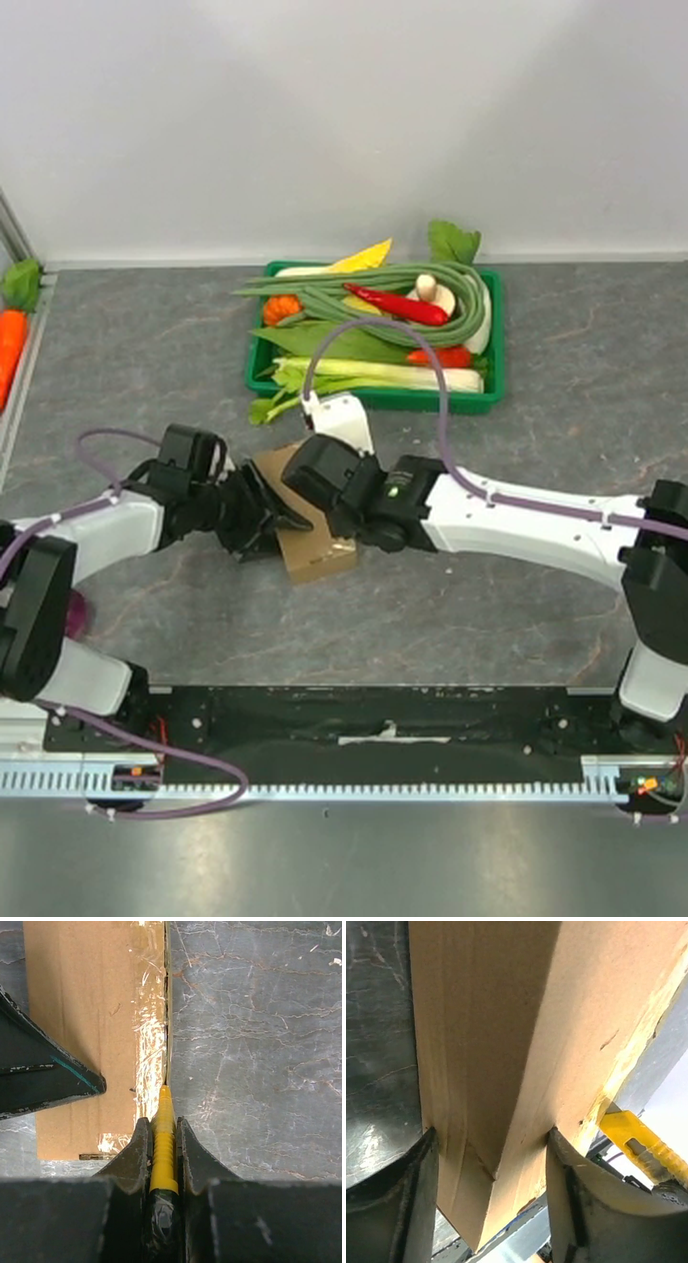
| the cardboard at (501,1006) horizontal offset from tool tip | 3 millimetres right |
